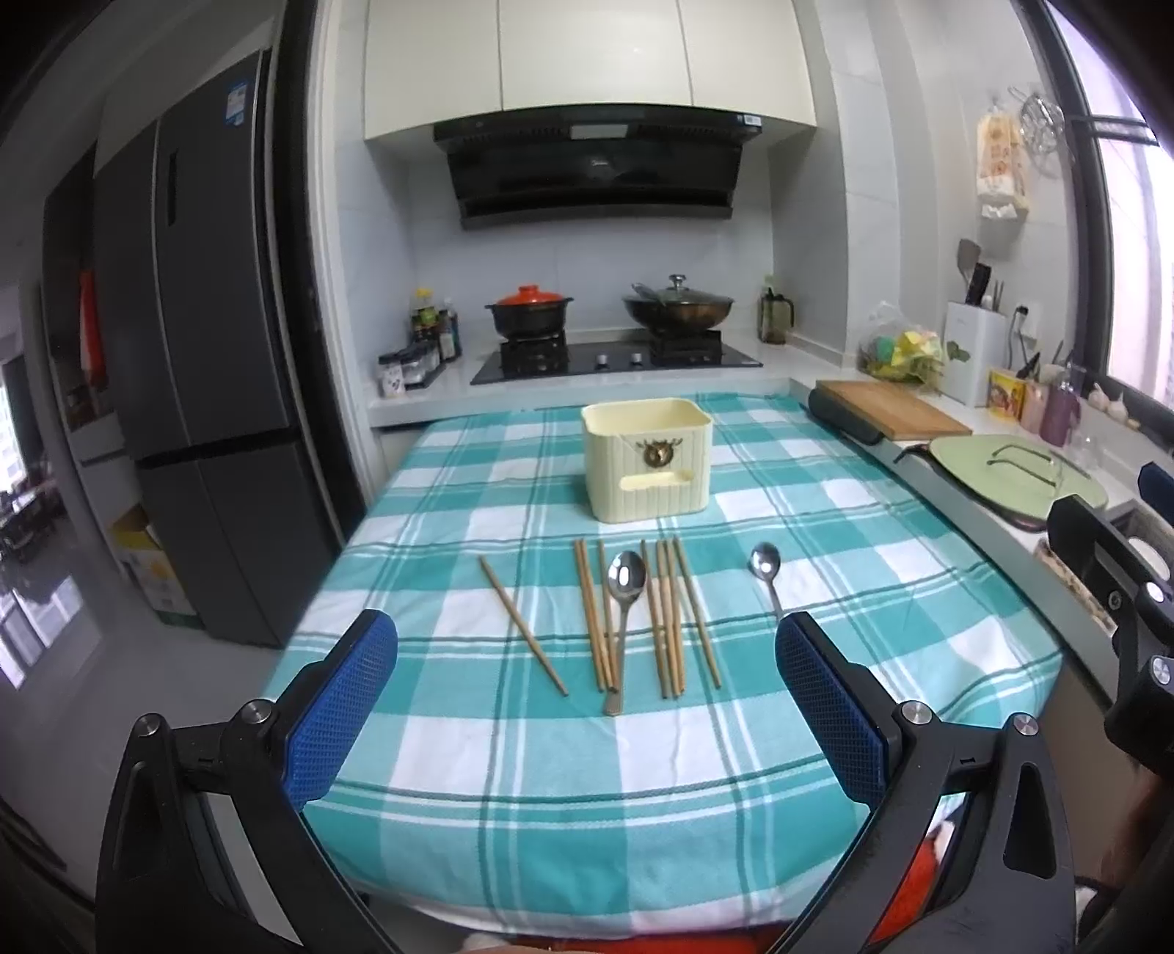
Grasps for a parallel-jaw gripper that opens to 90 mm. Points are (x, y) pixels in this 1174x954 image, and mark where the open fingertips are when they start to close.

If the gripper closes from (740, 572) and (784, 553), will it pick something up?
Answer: Yes

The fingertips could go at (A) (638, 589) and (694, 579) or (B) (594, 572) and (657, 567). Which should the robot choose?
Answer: B

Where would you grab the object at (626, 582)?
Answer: [[592, 575], [663, 578]]

